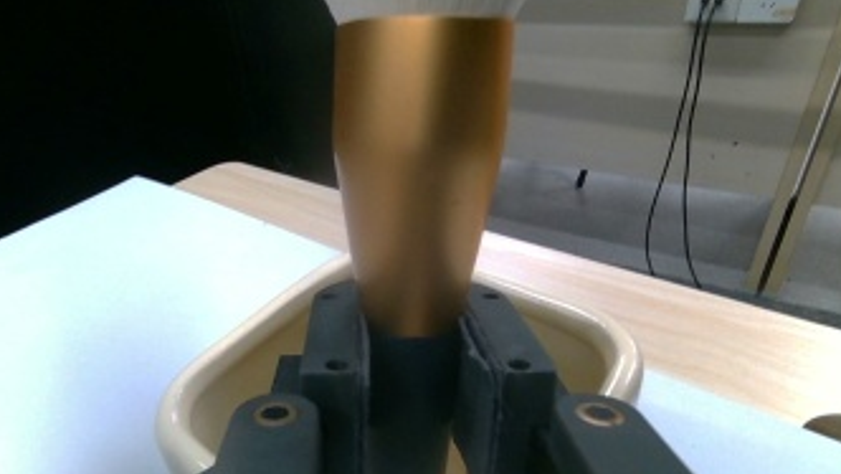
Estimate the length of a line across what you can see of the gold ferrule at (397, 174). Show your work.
Real size ≈ 2.3 cm
Endpoints: (338, 172), (495, 179)
Size in the image = sqrt((495 - 338)^2 + (179 - 172)^2) = 157 px
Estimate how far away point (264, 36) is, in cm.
118.0
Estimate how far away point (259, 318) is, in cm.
13.3
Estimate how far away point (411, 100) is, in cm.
7.2
